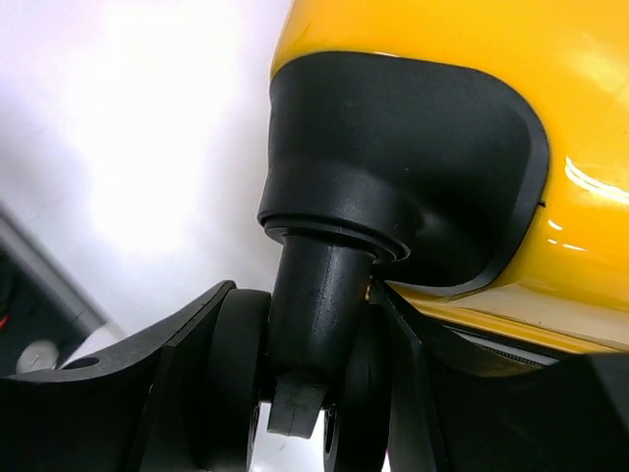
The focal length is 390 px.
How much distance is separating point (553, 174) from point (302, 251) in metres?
0.07

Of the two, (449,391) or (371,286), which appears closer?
(449,391)

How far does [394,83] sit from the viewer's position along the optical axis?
98 mm

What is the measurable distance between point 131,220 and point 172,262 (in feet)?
0.17

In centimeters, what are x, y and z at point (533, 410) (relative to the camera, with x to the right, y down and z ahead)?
(2.4, 1.9, 4.3)

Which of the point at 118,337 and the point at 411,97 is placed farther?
the point at 118,337

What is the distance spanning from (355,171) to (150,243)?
27.1 cm

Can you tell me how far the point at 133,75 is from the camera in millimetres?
364

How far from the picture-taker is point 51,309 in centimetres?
30.9

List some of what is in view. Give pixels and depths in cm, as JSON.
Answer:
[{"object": "wheel caster", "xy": [324, 325], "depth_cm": 9.9}, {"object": "yellow shell", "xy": [442, 59], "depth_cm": 9.9}]

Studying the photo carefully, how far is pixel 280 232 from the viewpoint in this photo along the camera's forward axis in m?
0.11

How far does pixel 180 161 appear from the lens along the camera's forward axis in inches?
13.38

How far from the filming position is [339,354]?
0.10 meters

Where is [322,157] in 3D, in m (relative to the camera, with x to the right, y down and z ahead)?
(0.002, -0.021, 0.100)

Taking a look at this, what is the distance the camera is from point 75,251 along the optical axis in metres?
0.32

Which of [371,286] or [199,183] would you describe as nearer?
[371,286]

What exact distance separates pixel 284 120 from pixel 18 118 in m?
0.38

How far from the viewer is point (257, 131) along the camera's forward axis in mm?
343
